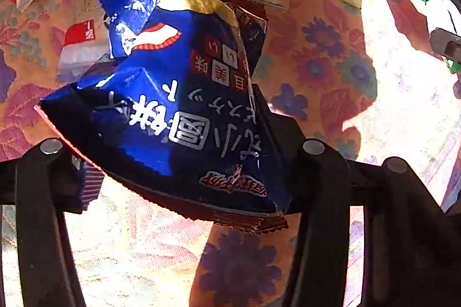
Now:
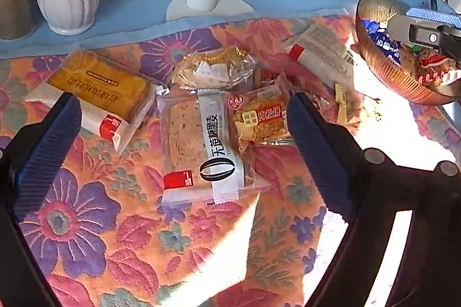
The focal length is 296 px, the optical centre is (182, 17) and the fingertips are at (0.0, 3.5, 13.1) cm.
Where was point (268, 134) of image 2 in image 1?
out of view
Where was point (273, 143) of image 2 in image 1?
out of view
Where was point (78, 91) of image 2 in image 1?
out of view
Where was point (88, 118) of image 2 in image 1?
out of view
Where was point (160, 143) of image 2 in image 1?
[71, 1]
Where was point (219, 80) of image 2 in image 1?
out of view
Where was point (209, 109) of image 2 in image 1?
out of view
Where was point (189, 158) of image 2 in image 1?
[94, 6]
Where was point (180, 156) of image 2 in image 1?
[85, 6]
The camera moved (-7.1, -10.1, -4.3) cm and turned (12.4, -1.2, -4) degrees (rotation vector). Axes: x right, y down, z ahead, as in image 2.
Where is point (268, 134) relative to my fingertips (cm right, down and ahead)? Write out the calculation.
In image 1: out of view, so can't triangulate
Depth by eye ≈ 27.7 cm
Right of the camera ≈ 8.9 cm
Down from the camera ≈ 11.9 cm
From the fingertips = (right, down, depth) − fingertips = (8.9, 11.9, 27.7) − (0.0, 3.5, 13.1) = (8.9, 8.4, 14.6) cm
Between the fingers? no
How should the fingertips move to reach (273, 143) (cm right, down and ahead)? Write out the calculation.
In image 1: out of view, so can't triangulate
Depth by eye ≈ 29.6 cm
Right of the camera ≈ 10.1 cm
Down from the camera ≈ 13.9 cm
From the fingertips = (right, down, depth) − fingertips = (10.1, 13.9, 29.6) − (0.0, 3.5, 13.1) = (10.1, 10.4, 16.5) cm
Between the fingers? no
